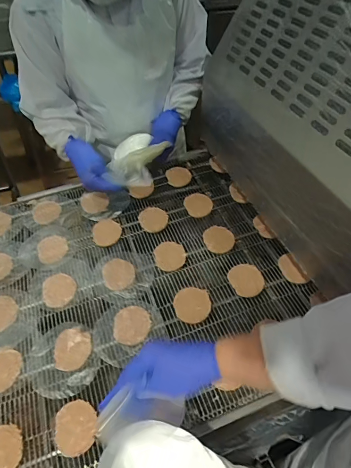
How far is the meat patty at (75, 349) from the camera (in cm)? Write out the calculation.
Endpoints: (73, 327), (72, 371)
Actual size: about 7.6 cm
Size in pixels = sqrt((73 - 72)^2 + (371 - 327)^2) = 44 px
Focal length: about 330 px
Depth = focal length * actual size / size in pixels = 330 * 7.6 / 44 = 57.0 cm
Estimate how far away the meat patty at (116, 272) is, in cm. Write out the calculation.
Endpoints: (102, 274), (135, 274)
Actual size: about 6.8 cm
Size in pixels = 135 - 102 = 33 px
Depth = focal length * actual size / size in pixels = 330 * 6.8 / 33 = 68.0 cm
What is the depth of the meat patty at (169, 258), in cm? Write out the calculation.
Endpoints: (153, 257), (186, 257)
Actual size: about 6.8 cm
Size in pixels = 186 - 153 = 33 px
Depth = focal length * actual size / size in pixels = 330 * 6.8 / 33 = 68.0 cm
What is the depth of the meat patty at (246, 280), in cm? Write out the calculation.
Endpoints: (228, 280), (264, 280)
Actual size: about 7.2 cm
Size in pixels = 264 - 228 = 36 px
Depth = focal length * actual size / size in pixels = 330 * 7.2 / 36 = 66.0 cm
